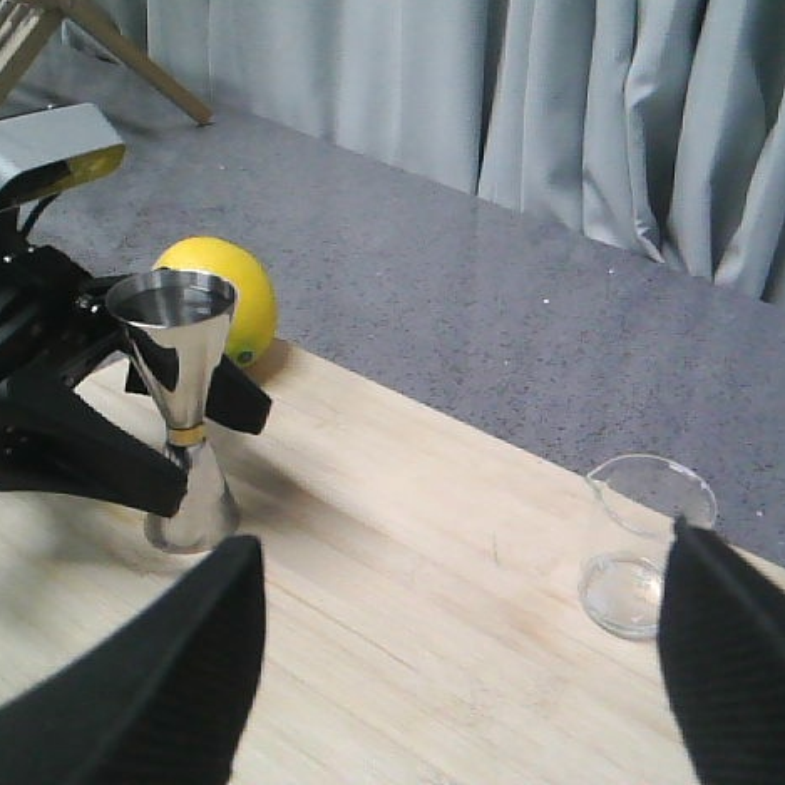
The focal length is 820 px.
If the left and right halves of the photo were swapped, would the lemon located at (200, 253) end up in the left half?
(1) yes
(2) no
2
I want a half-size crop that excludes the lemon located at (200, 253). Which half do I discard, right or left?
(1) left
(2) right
1
